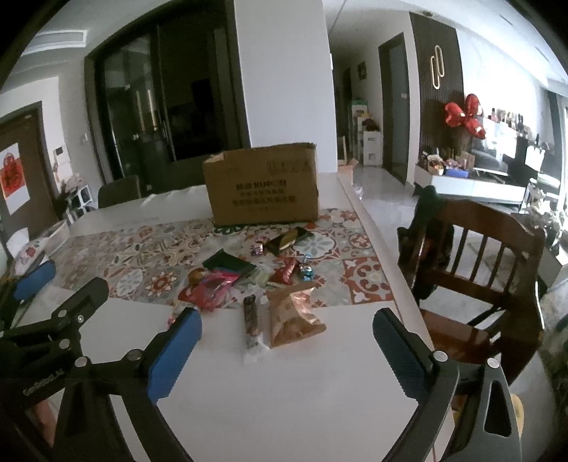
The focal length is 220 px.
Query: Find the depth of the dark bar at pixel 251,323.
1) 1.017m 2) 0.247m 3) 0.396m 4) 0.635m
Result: 2
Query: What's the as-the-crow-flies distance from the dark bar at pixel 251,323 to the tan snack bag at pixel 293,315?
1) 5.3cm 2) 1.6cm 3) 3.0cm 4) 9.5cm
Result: 1
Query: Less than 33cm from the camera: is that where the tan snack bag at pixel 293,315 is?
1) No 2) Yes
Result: 2
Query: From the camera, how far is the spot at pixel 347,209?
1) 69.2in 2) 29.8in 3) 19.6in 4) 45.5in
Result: 3
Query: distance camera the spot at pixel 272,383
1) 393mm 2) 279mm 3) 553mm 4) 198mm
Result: 4
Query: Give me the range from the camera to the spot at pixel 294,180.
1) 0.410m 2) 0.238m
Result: 1
